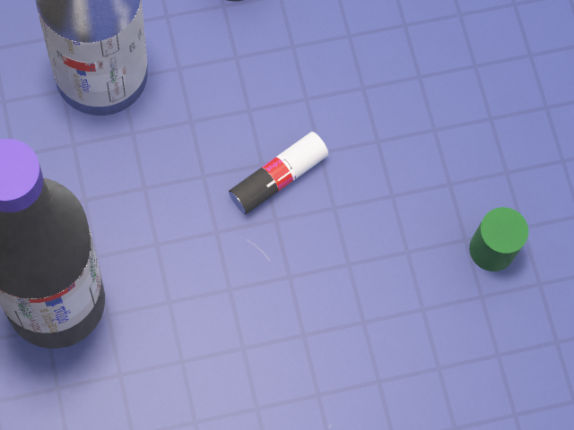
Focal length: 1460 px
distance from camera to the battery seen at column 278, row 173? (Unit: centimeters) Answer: 89.7 centimetres
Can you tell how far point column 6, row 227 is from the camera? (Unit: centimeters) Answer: 69.8 centimetres
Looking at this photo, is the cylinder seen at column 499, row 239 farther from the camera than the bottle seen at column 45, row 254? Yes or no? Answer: yes
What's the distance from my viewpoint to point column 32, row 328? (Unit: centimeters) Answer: 82.7 centimetres
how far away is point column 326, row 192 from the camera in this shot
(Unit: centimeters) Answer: 91.4 centimetres
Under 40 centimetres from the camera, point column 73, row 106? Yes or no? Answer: no
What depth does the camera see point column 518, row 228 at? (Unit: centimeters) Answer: 87.1 centimetres
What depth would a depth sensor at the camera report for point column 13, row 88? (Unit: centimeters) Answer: 92.4 centimetres
